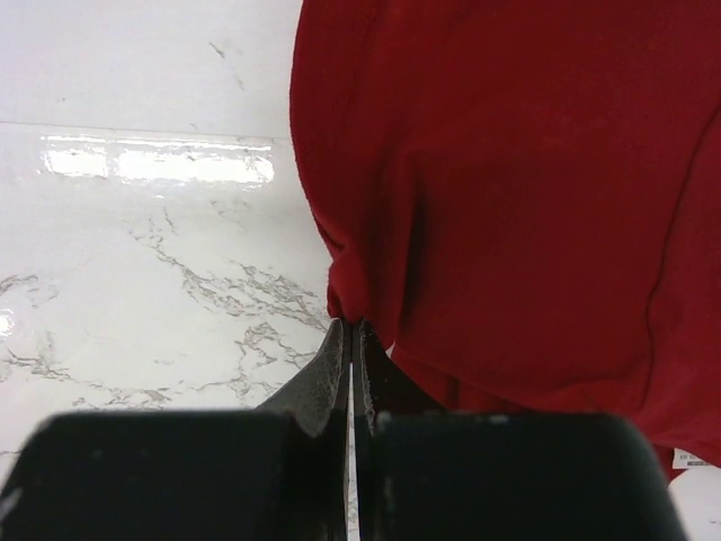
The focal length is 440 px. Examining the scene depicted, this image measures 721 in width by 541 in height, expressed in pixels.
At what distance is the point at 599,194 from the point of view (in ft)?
0.540

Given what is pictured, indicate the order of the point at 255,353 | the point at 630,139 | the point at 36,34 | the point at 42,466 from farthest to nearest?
the point at 255,353 > the point at 630,139 > the point at 36,34 > the point at 42,466

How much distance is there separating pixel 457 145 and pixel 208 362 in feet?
0.435

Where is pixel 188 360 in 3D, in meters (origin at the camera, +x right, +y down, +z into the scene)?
(-0.072, 0.037, 0.185)

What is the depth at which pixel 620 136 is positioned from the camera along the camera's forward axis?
15.7 centimetres

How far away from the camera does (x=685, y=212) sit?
0.552 ft

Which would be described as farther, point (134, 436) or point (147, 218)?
point (147, 218)

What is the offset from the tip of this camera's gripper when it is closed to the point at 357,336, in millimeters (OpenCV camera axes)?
(2, -2, -22)

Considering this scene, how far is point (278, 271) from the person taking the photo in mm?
172

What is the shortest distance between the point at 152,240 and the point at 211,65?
2.60 inches

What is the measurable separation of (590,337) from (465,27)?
13.2 cm

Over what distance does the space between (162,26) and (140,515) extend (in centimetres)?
14.8

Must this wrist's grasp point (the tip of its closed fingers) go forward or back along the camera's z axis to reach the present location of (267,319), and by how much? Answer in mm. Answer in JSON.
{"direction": "forward", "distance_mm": 31}

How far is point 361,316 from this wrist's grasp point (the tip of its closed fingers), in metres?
0.006

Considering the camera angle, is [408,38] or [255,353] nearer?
[408,38]

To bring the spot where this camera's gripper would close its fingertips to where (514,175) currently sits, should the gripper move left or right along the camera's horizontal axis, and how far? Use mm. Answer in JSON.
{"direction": "right", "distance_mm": 58}

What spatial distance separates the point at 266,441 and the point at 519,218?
0.152m

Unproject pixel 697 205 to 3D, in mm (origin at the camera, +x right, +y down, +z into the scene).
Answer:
(130, -25, 167)

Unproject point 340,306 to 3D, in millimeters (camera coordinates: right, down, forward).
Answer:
(-6, 12, 149)

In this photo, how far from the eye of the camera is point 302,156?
0.143 metres

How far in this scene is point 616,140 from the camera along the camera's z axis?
157 millimetres

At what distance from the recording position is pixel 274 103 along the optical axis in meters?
0.147

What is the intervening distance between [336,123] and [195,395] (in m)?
0.131

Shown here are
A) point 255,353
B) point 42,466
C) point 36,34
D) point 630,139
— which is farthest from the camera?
point 255,353

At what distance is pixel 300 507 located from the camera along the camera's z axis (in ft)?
0.156

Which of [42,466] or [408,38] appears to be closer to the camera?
[42,466]

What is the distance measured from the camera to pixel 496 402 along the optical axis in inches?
7.61
